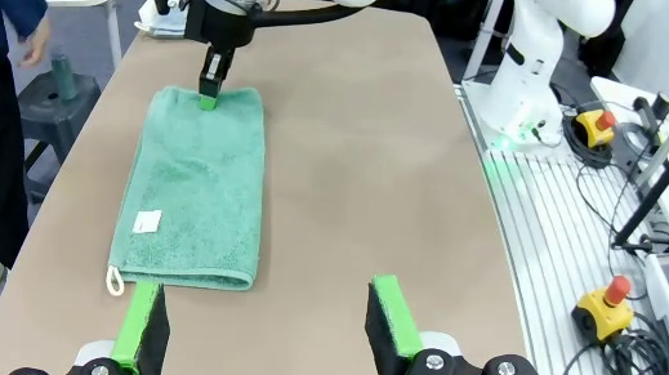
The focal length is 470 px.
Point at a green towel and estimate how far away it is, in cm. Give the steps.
Position in the image: (197, 173)
Edges: (130, 180), (261, 191)
Size in the image = √((261 - 130)² + (191 - 180)²) = 131 px
Real size ≈ 16.8 cm
Distance = focal length · real size / size in the image = 470 · 16.8 / 131 = 60.3 cm
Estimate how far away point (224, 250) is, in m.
0.53
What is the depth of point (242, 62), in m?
0.80
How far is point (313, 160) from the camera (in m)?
0.64
